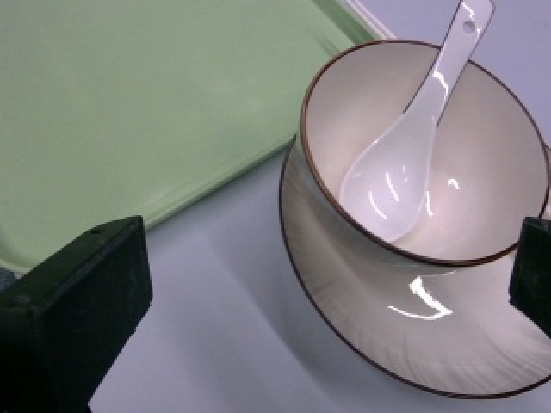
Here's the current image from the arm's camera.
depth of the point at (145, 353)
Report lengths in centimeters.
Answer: About 17.7 centimeters from the camera.
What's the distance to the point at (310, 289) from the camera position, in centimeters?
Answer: I'd say 16.9 centimeters.
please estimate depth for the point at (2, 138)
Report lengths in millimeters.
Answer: Roughly 213 millimeters.
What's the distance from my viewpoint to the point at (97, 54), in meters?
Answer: It's about 0.243 meters away.
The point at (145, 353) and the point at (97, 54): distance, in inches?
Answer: The distance is about 7.3 inches.
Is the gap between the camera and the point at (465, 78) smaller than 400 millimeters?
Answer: Yes.
